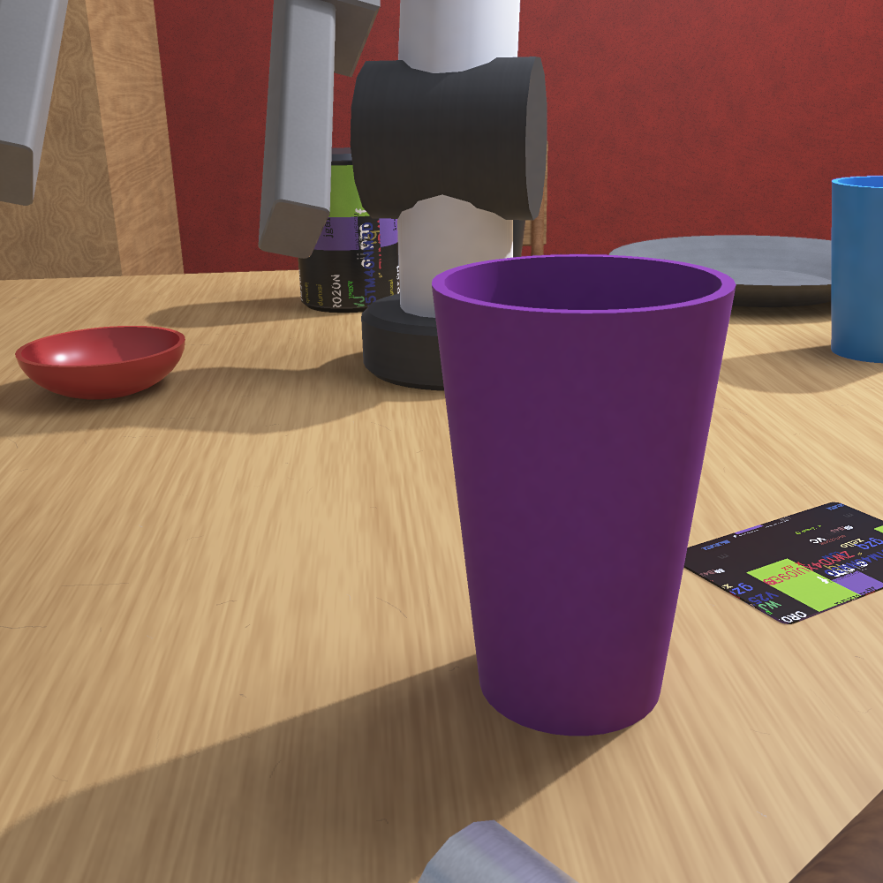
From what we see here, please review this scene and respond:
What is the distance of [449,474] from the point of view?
1.356 ft

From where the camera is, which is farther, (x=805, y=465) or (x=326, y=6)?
(x=805, y=465)

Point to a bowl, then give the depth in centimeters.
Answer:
(101, 351), 56.7 centimeters

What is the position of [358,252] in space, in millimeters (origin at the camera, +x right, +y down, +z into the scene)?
(-59, -133, 688)

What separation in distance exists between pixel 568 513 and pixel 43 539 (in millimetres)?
226

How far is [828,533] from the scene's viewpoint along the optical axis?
1.153 ft

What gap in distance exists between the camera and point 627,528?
22.3cm

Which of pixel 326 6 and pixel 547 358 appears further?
pixel 326 6

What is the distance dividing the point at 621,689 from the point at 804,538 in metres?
0.14

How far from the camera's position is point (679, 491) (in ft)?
0.74

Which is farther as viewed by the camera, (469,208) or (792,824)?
(469,208)

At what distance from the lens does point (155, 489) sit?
0.41 m

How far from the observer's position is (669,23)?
2.58 meters

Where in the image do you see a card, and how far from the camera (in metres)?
(796, 562), 0.332 metres

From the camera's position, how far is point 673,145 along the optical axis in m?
2.69

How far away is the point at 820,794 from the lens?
226mm

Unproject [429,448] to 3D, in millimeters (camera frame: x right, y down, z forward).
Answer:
(-5, 3, 444)

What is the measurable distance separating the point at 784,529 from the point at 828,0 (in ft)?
8.83

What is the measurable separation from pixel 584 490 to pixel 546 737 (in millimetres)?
71
